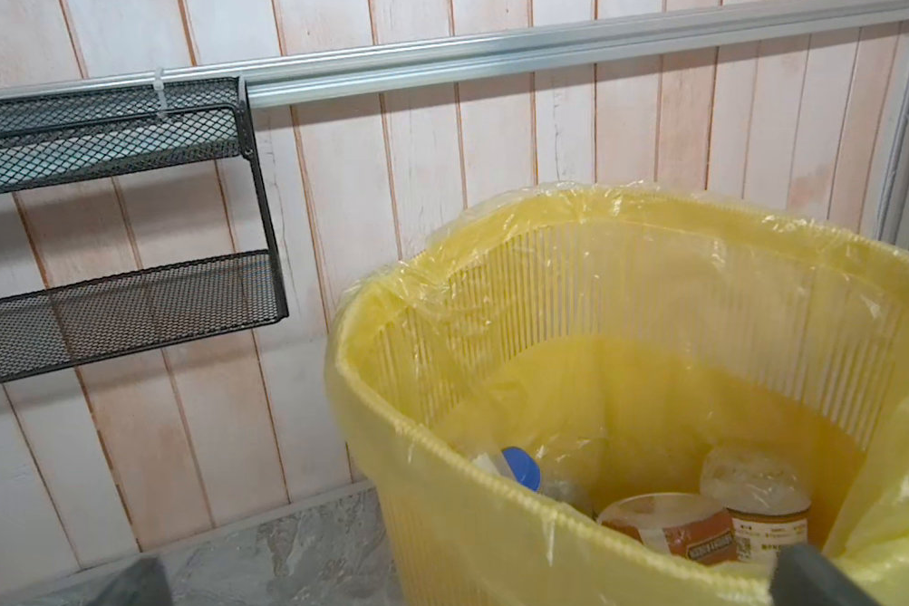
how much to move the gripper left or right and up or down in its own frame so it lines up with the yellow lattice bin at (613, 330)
Go 95 mm to the right and 158 mm down.
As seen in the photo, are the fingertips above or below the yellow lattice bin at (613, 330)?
The fingertips appear below the yellow lattice bin at (613, 330) in the photo.
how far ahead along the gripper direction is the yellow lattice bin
283 mm along the approach axis.
